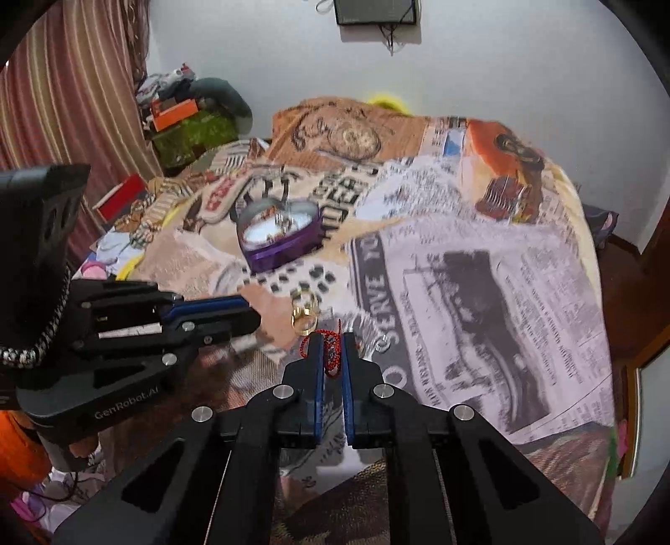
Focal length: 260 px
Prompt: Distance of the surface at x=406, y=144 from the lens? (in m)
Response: 0.574

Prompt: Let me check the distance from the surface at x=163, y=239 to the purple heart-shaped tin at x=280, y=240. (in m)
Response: 0.260

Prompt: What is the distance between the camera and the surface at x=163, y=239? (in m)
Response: 0.375

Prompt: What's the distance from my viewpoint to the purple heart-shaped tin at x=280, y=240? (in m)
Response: 0.257

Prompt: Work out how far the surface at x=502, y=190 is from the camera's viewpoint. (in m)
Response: 0.375

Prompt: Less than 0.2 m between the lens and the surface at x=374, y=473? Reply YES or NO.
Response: YES

